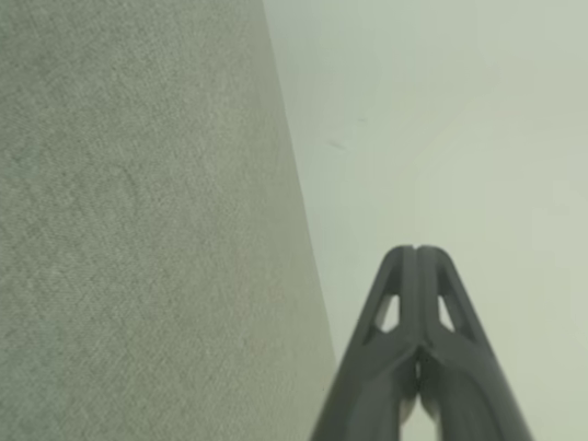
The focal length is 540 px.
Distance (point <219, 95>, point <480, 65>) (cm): 37
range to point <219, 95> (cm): 32
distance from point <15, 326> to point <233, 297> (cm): 16
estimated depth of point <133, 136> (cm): 23
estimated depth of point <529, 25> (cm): 54
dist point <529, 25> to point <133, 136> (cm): 48
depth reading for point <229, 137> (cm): 33
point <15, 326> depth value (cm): 17
